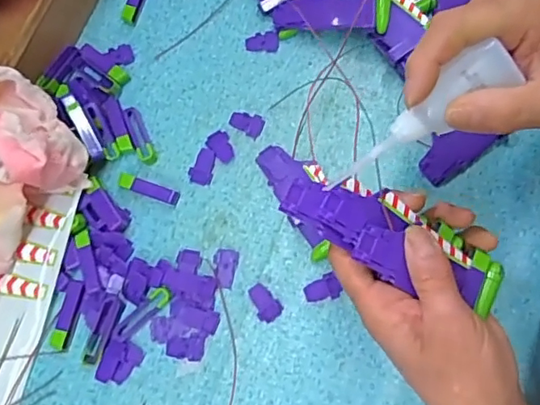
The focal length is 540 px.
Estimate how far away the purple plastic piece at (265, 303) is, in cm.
37.7
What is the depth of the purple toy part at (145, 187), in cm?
39.8
